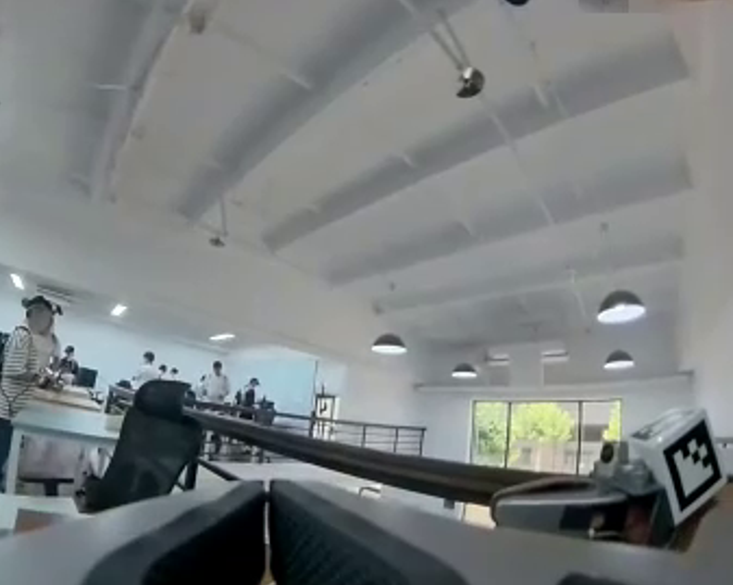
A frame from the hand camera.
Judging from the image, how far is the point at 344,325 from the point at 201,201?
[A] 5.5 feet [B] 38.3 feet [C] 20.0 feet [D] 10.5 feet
[D]
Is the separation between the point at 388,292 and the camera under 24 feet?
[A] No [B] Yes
[B]
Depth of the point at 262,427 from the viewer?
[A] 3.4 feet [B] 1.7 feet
[A]
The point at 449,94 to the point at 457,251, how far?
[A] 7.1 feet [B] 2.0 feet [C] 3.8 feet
[A]
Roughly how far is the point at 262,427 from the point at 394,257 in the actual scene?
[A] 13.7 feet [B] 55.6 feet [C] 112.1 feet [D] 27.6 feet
[A]
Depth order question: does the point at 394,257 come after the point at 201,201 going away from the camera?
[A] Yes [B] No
[A]
